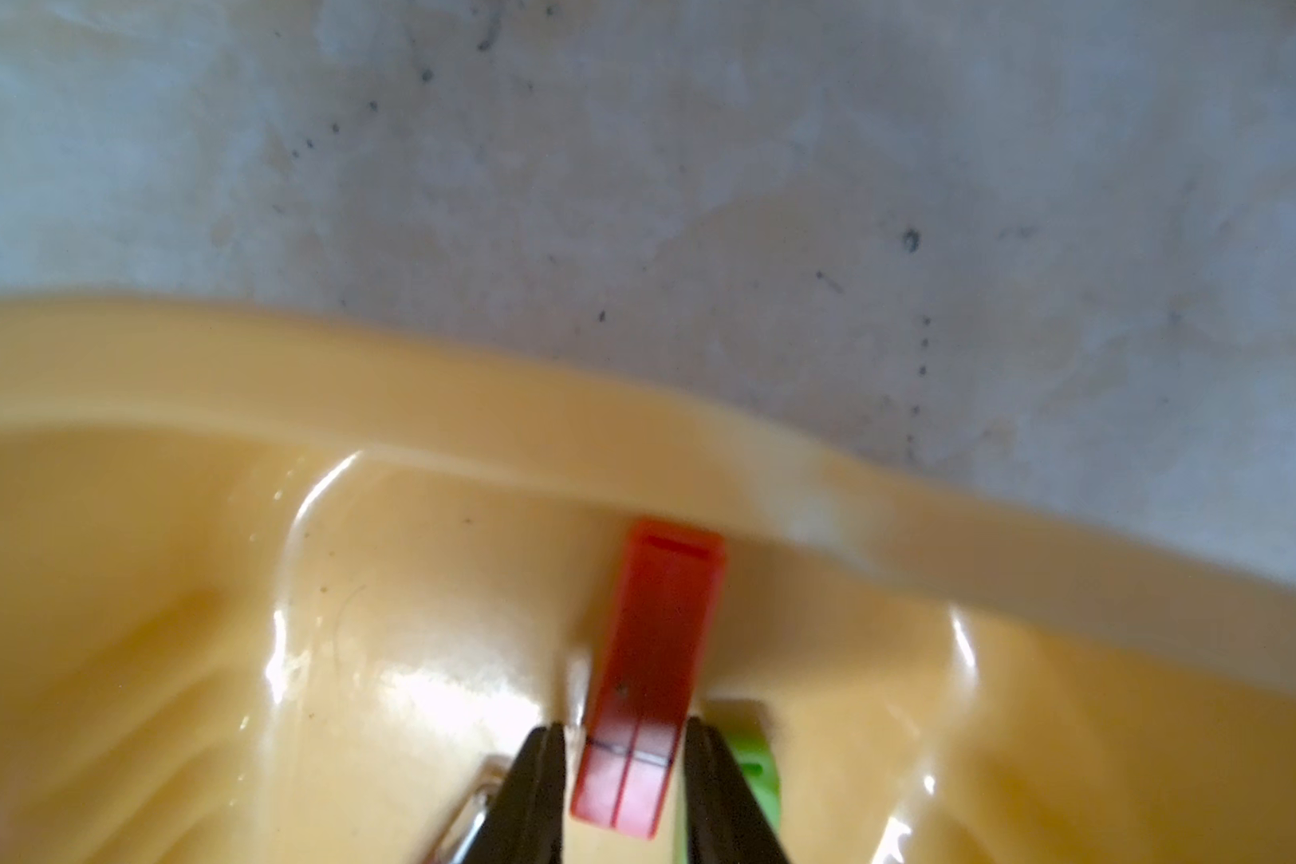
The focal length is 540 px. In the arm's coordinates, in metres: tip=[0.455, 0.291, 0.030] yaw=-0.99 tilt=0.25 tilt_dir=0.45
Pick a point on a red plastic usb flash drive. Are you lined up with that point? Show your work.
Red plastic usb flash drive: pixel (673, 558)
Spot straight below the gripper: (603, 749)
Gap right in the image ≈ 0.012 m
Gap up in the image ≈ 0.034 m
Image right, in the arm's axes = (cos(yaw), sin(yaw)) = (cos(-0.99), sin(-0.99)) = (0.549, -0.836)
Image up, in the arm's axes = (-sin(yaw), cos(yaw)) = (0.836, 0.549)
Move = gap right · image right + gap up · image up = 0.012 · (0.549, -0.836) + 0.034 · (0.836, 0.549) = (0.035, 0.009) m
New position = tip + move = (0.455, 0.291) + (0.035, 0.009) = (0.490, 0.300) m
Distance to move = √(0.035² + 0.009²) = 0.036 m
Lined up (within 0.02 m)? 0.036 ≥ 0.02, so no
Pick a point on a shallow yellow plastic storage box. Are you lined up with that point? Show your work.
Shallow yellow plastic storage box: pixel (226, 671)
Spot straight below the gripper: (603, 749)
Gap right in the image ≈ -0.067 m
Gap up in the image ≈ 0.014 m
Image right, in the arm's axes = (cos(yaw), sin(yaw)) = (cos(-0.99), sin(-0.99)) = (0.549, -0.836)
Image up, in the arm's axes = (-sin(yaw), cos(yaw)) = (0.836, 0.549)
Move = gap right · image right + gap up · image up = -0.067 · (0.549, -0.836) + 0.014 · (0.836, 0.549) = (-0.025, 0.064) m
New position = tip + move = (0.455, 0.291) + (-0.025, 0.064) = (0.430, 0.355) m
Distance to move = √((-0.025)² + 0.064²) = 0.069 m
Lined up (within 0.02 m)? 0.069 ≥ 0.02, so no
